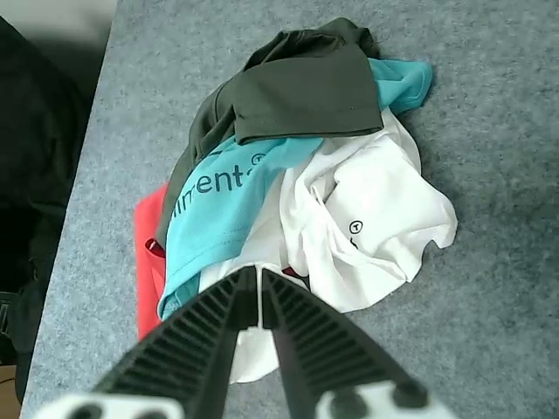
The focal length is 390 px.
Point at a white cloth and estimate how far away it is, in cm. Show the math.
Pixel: (350, 217)
Endpoints: (278, 176), (374, 303)
Size in pixels = √((374 − 278)² + (303 − 176)²) = 159 px
True size ≈ 12.2 cm
Depth = focal length × true size / size in pixels = 390 × 12.2 / 159 = 29.9 cm
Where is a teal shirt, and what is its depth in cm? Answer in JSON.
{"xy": [224, 192], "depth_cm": 27.0}
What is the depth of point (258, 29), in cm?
42.7
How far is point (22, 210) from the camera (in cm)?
80.2
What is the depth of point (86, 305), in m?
0.424
